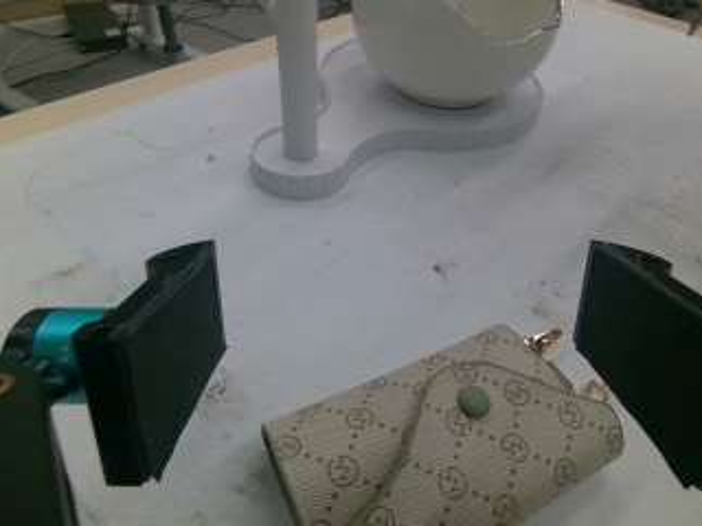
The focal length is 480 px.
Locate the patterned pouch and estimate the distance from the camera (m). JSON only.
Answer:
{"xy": [446, 450], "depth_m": 0.140}

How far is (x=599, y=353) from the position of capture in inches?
3.77

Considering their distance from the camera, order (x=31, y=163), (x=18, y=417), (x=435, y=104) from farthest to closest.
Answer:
(x=435, y=104), (x=31, y=163), (x=18, y=417)

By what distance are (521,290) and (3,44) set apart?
7.498 ft

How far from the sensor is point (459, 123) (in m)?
0.31

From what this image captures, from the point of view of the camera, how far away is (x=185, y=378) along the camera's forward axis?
0.09 meters

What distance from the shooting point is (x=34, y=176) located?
272 mm

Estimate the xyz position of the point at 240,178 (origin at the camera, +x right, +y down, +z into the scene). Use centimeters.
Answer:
(-6.5, -5.0, 28.1)

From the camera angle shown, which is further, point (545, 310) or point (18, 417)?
point (545, 310)

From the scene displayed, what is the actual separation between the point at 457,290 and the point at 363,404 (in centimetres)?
9.1

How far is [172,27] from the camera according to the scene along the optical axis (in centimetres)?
115.5

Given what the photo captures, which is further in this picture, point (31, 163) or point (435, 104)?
point (435, 104)

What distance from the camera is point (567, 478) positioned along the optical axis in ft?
0.48

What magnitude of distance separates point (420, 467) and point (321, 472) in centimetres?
2.8

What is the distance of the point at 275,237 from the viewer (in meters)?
0.25

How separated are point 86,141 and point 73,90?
1.59m

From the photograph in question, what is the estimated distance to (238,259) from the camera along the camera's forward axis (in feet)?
0.77

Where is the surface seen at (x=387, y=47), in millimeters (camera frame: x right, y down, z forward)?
(22, -132, 290)
